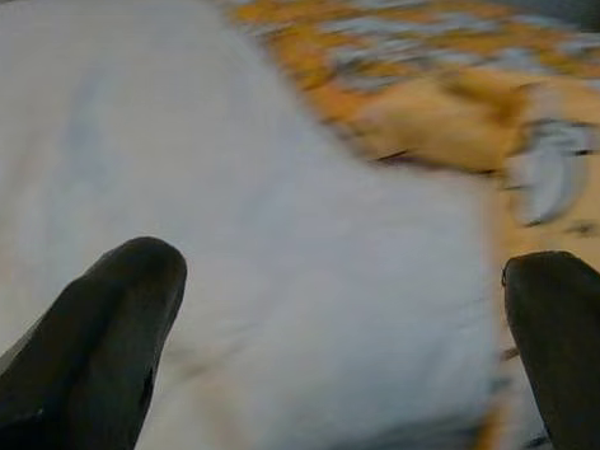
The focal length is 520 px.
extra depth of the surface at <251, 192> over the surface at <431, 426>: 12.3 centimeters
extra depth of the surface at <19, 26> over the surface at <148, 172>: 37.2 centimeters
extra depth of the surface at <469, 218> over the surface at <359, 423>: 11.3 centimeters
the surface at <449, 326> z distance from camera: 35.9 centimeters
distance between the surface at <359, 423> and the surface at <449, 326>: 9.3 centimeters
straight-line distance the surface at <251, 192> to the surface at <19, 26>: 64.6 centimeters
real distance the surface at <431, 426> to the surface at <469, 218>: 17.7 centimeters
